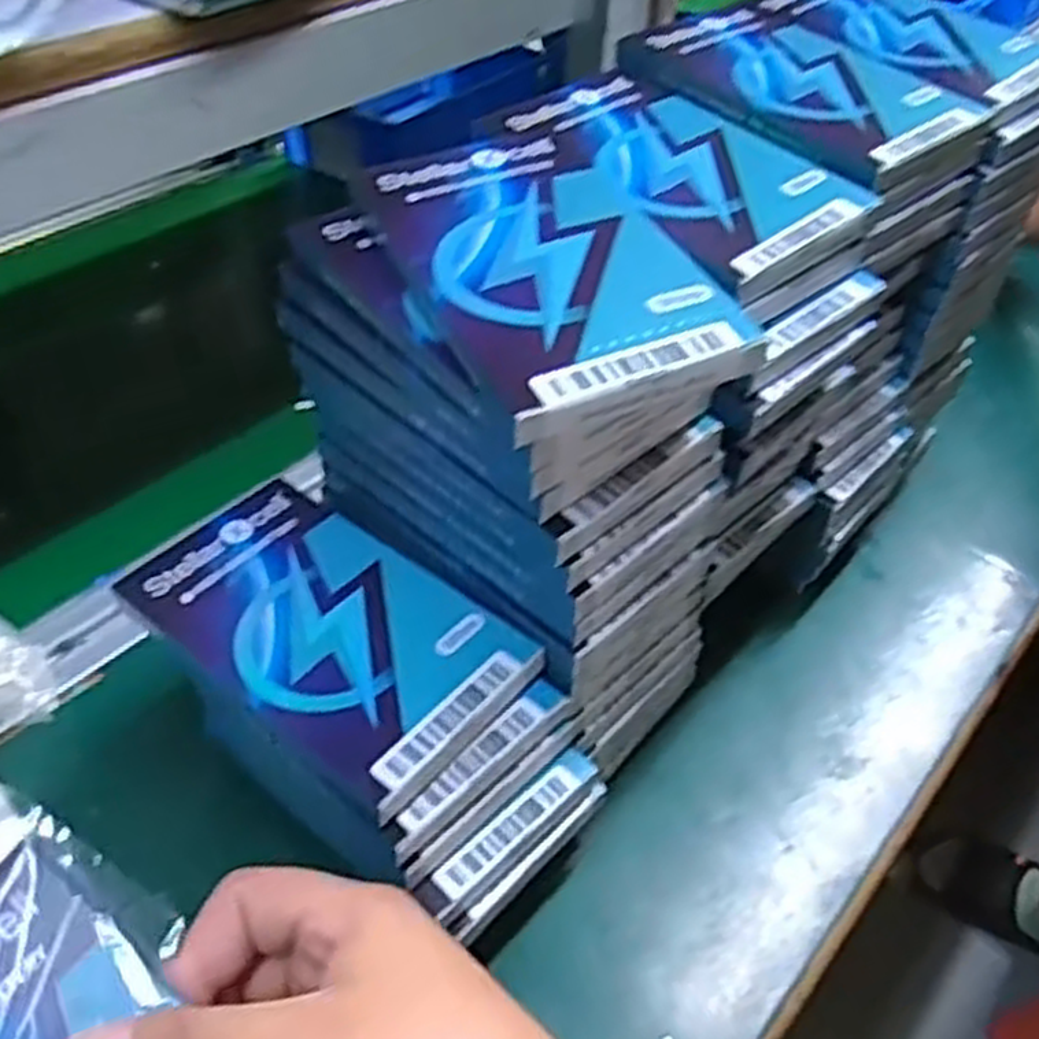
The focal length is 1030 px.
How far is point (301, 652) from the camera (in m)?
0.346
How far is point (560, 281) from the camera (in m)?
0.304
